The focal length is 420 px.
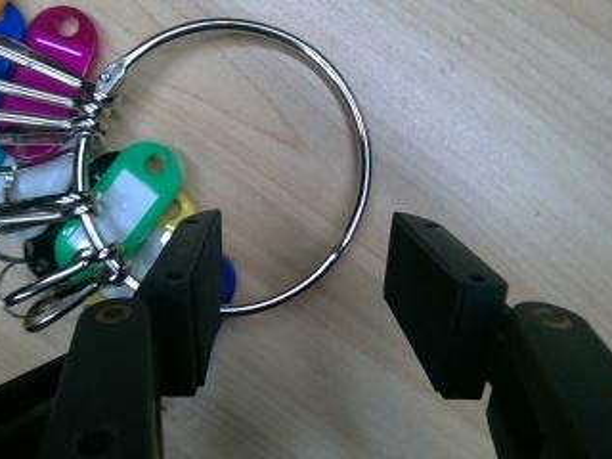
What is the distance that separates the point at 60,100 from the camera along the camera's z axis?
108 millimetres

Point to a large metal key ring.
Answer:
(356, 123)

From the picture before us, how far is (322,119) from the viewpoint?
0.430 ft

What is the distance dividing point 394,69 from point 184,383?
110 mm

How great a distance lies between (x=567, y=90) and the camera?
139 mm

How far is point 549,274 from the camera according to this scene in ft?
0.468

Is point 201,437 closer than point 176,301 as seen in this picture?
No

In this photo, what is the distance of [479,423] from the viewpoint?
0.142 m

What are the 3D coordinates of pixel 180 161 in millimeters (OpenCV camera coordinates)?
(-39, -21, 127)

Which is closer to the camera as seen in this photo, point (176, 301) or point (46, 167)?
point (176, 301)

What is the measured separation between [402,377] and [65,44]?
5.75 inches

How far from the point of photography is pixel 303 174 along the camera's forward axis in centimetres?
13.1

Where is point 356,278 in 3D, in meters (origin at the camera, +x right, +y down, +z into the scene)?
(0.016, 0.016, 0.136)

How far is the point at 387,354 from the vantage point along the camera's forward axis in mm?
138

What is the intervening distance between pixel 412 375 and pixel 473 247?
0.046 meters

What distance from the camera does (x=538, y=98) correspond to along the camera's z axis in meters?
0.139

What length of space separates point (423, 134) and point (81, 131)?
10.3cm

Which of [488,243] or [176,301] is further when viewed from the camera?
[488,243]
